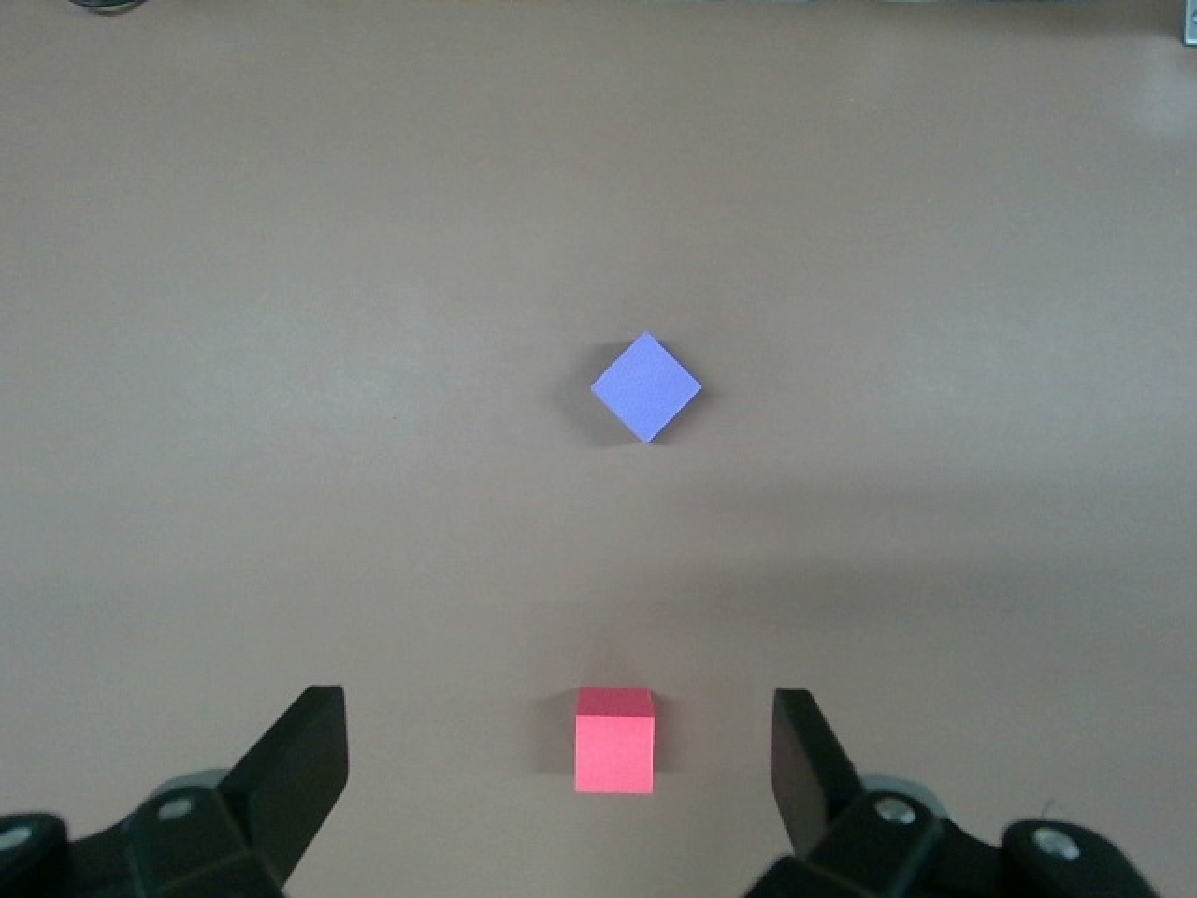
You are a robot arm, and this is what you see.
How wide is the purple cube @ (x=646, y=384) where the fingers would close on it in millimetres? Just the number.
60
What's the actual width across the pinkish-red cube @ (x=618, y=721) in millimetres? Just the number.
59
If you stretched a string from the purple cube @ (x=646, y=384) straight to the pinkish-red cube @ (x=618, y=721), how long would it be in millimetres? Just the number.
258
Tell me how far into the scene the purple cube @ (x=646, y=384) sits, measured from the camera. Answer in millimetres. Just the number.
545
